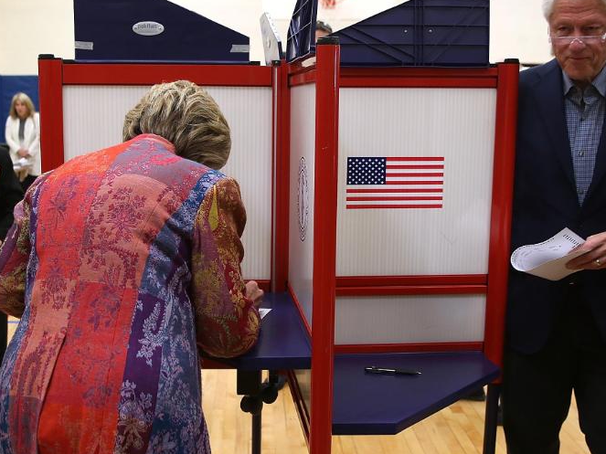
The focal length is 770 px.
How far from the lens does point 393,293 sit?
2085 millimetres

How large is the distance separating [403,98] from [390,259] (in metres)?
0.43

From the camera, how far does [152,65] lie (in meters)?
2.08

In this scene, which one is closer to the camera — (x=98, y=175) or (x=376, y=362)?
(x=98, y=175)

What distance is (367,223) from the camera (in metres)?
2.05

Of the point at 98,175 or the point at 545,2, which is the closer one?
the point at 98,175

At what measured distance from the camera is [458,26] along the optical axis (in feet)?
6.43

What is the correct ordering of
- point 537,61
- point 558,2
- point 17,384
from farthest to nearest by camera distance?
point 537,61 → point 558,2 → point 17,384

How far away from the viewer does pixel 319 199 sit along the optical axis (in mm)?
1526

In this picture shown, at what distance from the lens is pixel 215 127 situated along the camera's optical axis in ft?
5.06

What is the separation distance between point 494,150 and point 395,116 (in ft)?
0.90

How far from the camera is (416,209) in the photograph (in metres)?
2.05

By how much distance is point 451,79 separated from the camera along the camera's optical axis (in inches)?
78.7

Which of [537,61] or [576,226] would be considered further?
[537,61]

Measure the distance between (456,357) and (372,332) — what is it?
231 mm

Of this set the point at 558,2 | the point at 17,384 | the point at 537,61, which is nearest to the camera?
the point at 17,384

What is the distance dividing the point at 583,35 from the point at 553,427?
3.16ft

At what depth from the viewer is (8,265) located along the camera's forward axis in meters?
1.49

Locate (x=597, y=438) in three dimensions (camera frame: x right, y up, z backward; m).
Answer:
(0.70, -0.50, -1.88)

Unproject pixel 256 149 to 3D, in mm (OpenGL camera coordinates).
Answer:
(-135, 223, -2197)

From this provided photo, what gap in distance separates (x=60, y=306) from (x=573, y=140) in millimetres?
1224

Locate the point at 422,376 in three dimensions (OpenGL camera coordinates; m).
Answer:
(0.30, -0.38, -1.96)

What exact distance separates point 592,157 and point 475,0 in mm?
479
